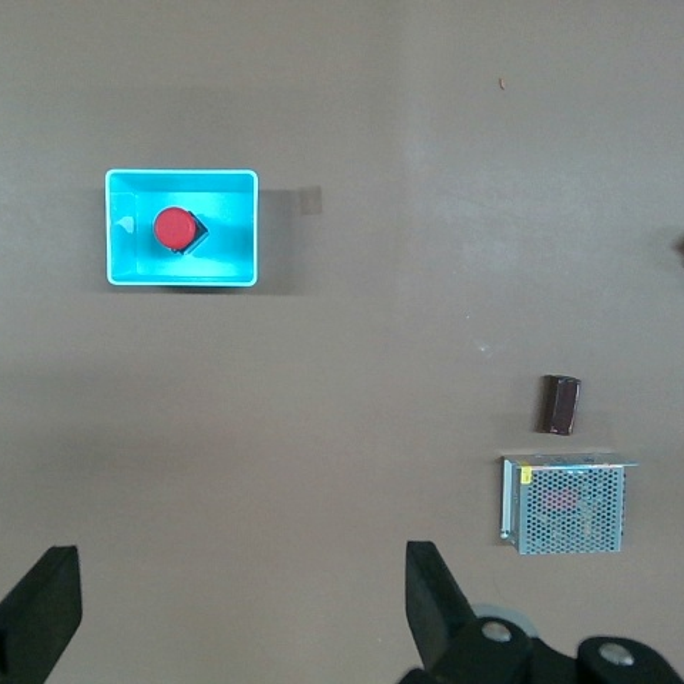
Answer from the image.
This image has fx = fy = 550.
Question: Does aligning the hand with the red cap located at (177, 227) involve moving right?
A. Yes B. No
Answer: B

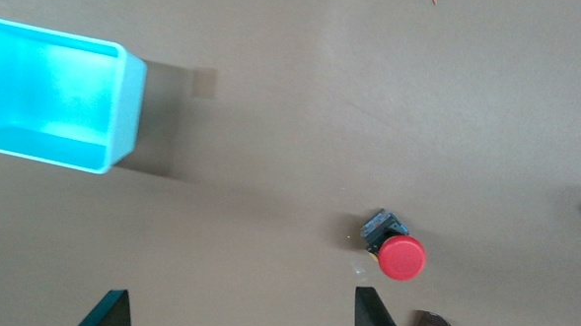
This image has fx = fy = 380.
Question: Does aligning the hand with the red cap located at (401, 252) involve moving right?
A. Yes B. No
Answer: A

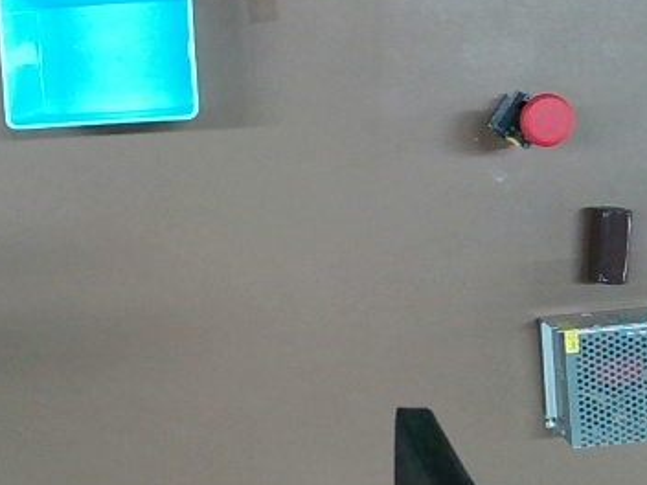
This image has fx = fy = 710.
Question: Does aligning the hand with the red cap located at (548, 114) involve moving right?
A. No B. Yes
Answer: B

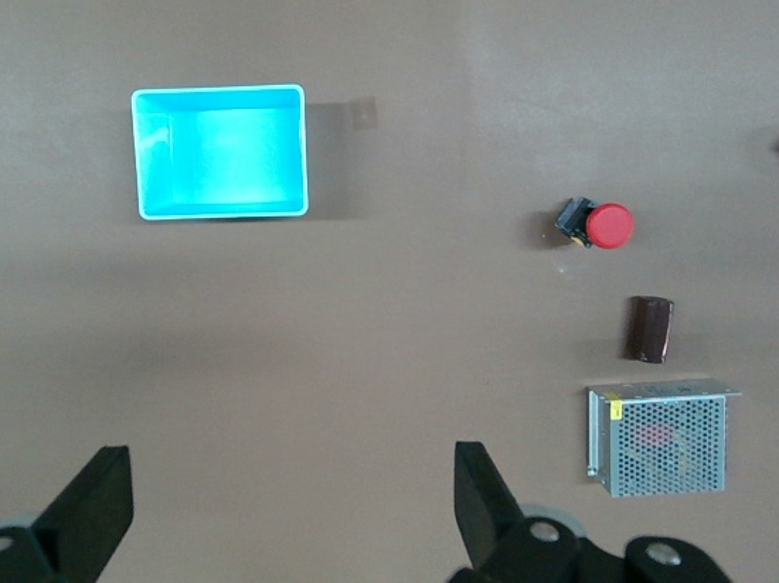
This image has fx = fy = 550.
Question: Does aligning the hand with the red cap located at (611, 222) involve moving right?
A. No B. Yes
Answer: B

